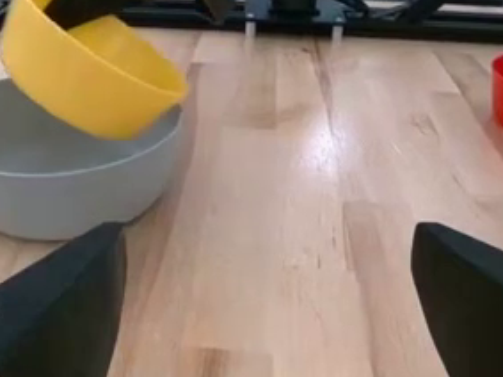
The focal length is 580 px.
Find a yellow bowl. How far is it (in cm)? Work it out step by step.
Position in the image: (87, 70)
Opposite edges: (7, 20), (161, 113)
Apparent size = √((161 - 7)² + (113 - 20)²) = 180 px
Physical size ≈ 10.1 cm
Depth = focal length · physical size / apparent size = 580 · 10.1 / 180 = 32.5 cm
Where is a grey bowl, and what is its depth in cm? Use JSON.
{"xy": [45, 180], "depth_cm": 30.9}
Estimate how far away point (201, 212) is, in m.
0.381
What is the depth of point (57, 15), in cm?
37.0
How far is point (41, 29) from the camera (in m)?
0.308
